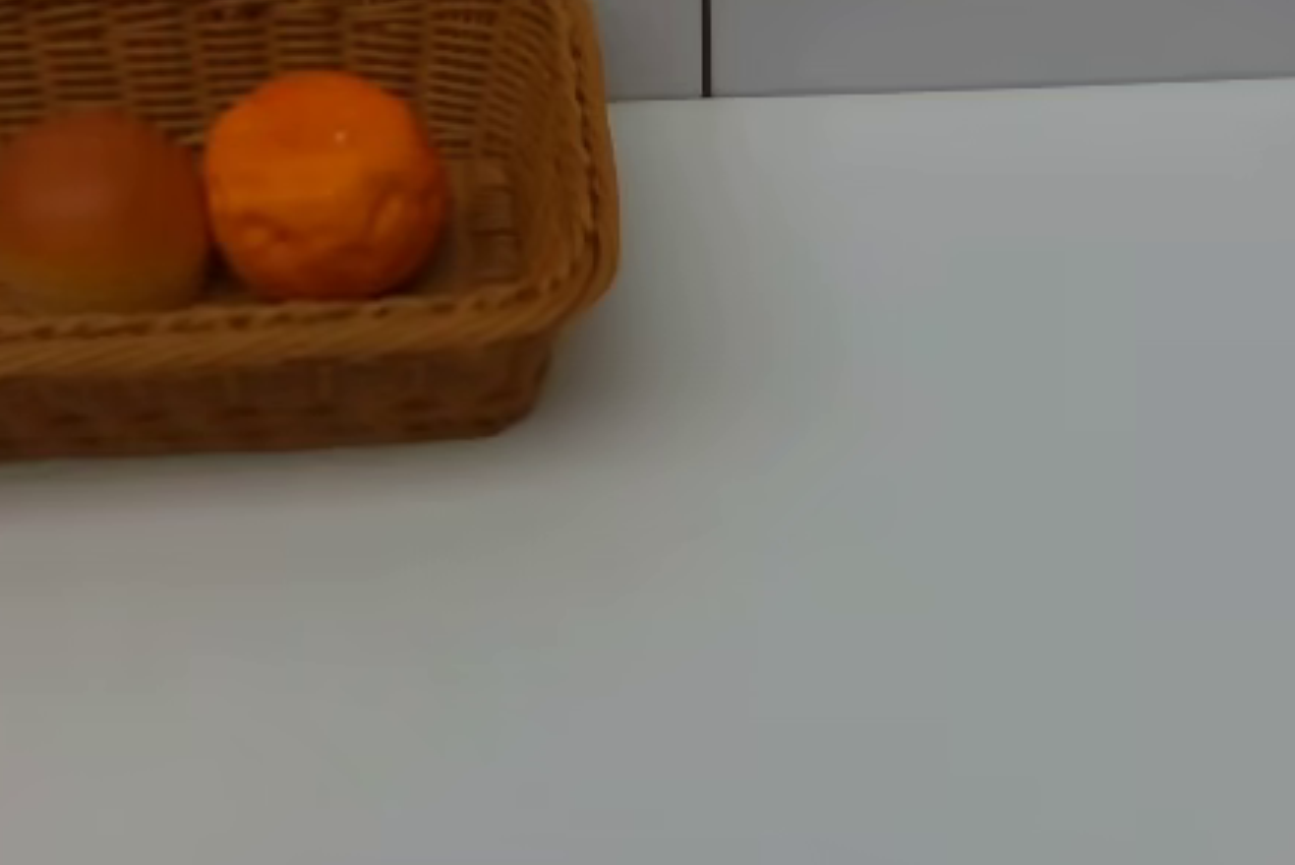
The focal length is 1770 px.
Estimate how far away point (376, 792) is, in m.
0.447
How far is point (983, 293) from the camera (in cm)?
57.7
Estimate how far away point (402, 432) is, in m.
0.526
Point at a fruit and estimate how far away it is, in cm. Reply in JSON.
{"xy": [328, 190], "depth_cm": 51.4}
